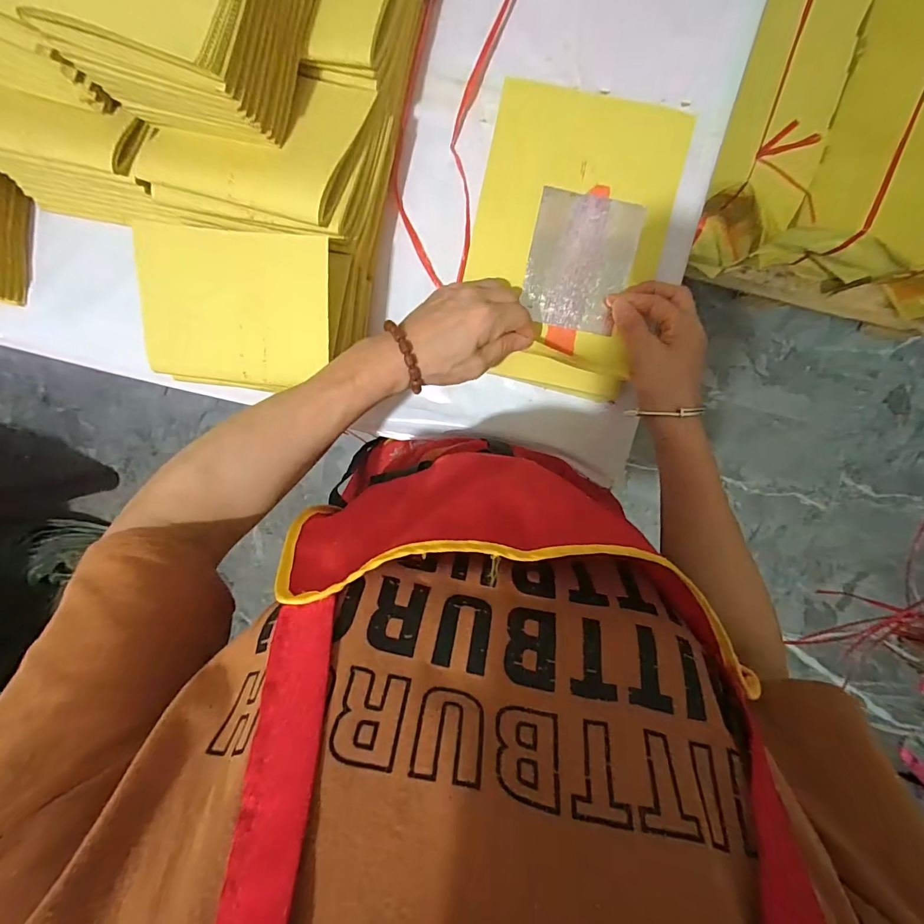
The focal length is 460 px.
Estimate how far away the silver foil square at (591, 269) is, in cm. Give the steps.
Edge pixels: (594, 190), (564, 329)
Physical size ≈ 11.9 cm
Size in the image = √((594 - 564)² + (329 - 190)²) = 142 px
Depth = focal length · physical size / size in the image = 460 · 11.9 / 142 = 38.5 cm
